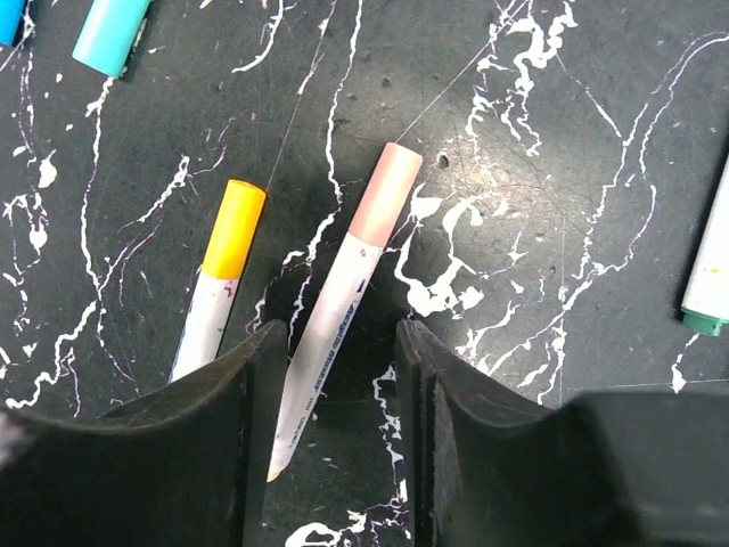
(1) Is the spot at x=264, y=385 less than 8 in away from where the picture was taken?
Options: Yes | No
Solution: Yes
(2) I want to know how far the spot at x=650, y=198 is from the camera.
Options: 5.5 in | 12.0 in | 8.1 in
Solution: 5.5 in
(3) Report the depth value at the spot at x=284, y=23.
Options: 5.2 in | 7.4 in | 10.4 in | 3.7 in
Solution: 5.2 in
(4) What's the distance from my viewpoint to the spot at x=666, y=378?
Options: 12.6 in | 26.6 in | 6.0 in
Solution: 6.0 in
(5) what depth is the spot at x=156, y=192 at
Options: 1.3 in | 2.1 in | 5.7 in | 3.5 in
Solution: 5.7 in
